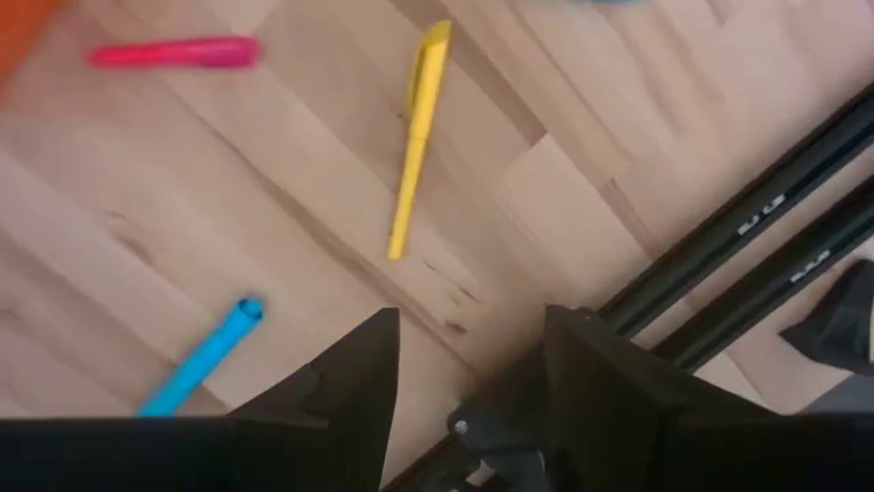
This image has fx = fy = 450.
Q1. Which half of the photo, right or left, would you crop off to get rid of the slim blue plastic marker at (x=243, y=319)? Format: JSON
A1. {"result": "left"}

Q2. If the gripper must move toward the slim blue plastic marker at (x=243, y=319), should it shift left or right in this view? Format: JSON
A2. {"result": "left"}

